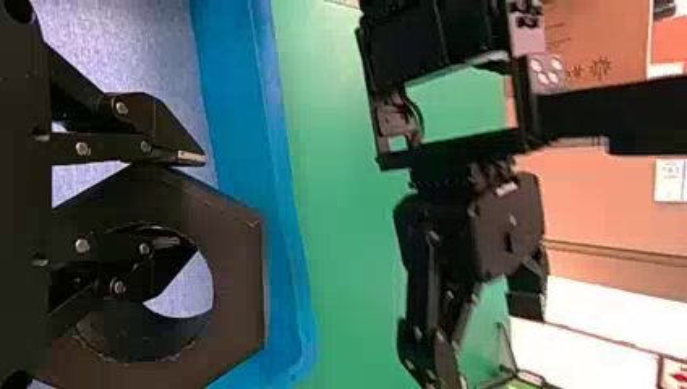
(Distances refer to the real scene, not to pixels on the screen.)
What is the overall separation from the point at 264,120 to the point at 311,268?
0.722 ft

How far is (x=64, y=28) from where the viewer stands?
25.1 cm

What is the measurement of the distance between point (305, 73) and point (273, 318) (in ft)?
0.905

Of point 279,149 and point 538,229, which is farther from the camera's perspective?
point 279,149

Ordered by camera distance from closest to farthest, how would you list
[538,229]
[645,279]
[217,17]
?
[538,229]
[217,17]
[645,279]

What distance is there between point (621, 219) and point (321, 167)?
6.571ft

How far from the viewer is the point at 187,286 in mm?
322

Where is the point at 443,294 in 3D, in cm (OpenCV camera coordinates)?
(5.1, 5.0, 18.3)

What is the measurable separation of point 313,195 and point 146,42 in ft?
0.758

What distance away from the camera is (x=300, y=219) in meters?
0.423

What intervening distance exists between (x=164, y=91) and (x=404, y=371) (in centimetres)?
56.0

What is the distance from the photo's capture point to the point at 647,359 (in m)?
1.126

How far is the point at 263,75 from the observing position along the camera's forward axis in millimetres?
278

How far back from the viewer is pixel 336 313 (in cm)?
47.7

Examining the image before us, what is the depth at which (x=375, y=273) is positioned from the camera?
0.533 meters

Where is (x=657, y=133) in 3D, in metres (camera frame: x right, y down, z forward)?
(0.118, -0.024, 0.131)

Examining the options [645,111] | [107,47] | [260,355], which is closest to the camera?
[645,111]

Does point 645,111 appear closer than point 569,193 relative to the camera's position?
Yes

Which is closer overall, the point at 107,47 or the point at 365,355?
the point at 107,47

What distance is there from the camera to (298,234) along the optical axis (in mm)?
304

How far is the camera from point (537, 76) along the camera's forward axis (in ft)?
0.505

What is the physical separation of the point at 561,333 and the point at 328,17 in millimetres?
1418

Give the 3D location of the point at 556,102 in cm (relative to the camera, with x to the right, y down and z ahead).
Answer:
(9.2, -4.1, 15.1)
